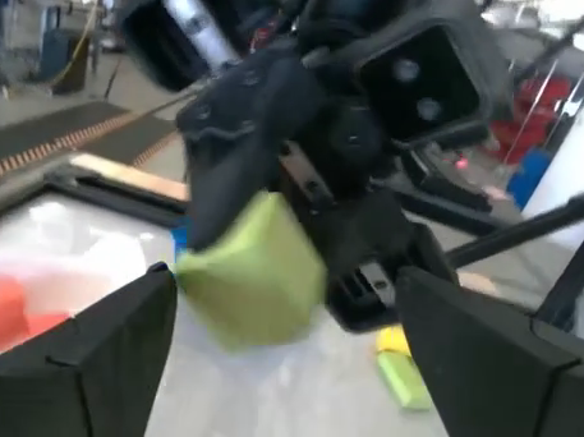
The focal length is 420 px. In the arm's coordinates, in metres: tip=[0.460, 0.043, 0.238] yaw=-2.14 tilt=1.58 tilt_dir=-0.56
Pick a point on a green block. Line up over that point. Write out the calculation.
Green block: at (248, 274)
Where the gripper would land: (287, 289)
Offset right in the picture ≈ -0.011 m
Offset up in the picture ≈ -0.001 m
Picture right, in the arm's axes = (cos(yaw), sin(yaw)) = (cos(-2.14), sin(-2.14)) = (-0.539, -0.842)
Picture up, in the arm's axes = (-sin(yaw), cos(yaw)) = (0.842, -0.539)
Move = offset right × picture right + offset up × picture up = -0.011 × (-0.539, -0.842) + (-0.001) × (0.842, -0.539) = (0.005, 0.010) m
Target = tip + move = (0.460, 0.043) + (0.005, 0.010) = (0.465, 0.053) m
Distance to move = √(0.005² + 0.010²) = 0.011 m
Lined up before moving (within 0.02 m)? 0.011 < 0.02, so yes
